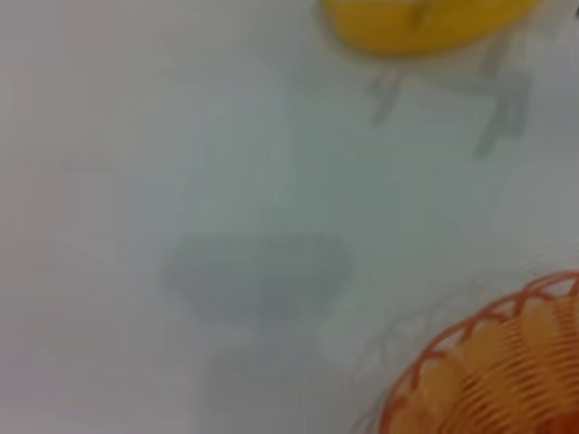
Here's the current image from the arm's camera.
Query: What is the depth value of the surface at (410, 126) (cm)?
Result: 37.4 centimetres
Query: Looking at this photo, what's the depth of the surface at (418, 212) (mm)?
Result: 340 millimetres
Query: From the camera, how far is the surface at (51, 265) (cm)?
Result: 34.9 centimetres
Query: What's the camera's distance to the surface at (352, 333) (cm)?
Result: 30.5 centimetres
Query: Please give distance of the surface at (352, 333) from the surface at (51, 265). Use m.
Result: 0.192 metres
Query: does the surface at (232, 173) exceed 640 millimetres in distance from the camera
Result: no
